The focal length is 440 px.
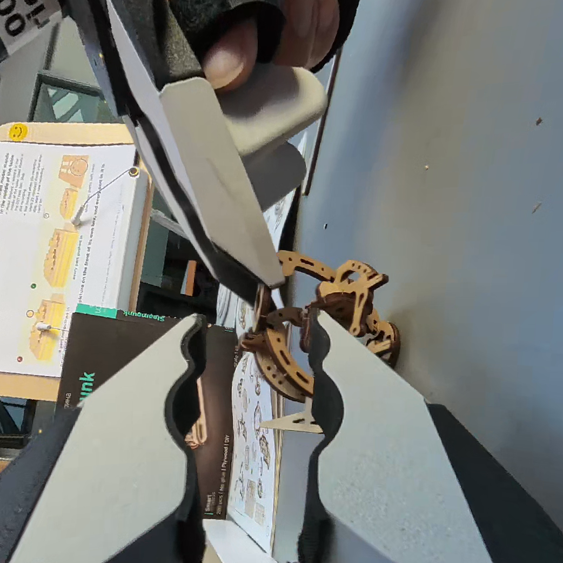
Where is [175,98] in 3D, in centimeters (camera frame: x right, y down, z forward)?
(-3.2, -5.1, 13.6)

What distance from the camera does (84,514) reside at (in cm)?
6.4

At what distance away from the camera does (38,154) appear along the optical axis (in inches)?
21.77

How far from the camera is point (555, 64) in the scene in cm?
12.5

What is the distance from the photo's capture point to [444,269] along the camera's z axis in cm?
14.8

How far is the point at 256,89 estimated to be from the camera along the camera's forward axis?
158 millimetres

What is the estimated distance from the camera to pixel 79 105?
478.7cm

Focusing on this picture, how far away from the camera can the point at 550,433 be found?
0.315ft

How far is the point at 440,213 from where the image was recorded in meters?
0.16

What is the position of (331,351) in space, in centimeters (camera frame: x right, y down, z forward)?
(1.2, 1.9, 11.1)

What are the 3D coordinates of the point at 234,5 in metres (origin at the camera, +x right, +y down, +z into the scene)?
(-0.015, -0.078, 0.143)

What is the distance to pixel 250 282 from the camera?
0.15m

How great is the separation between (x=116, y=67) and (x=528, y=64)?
0.14 metres
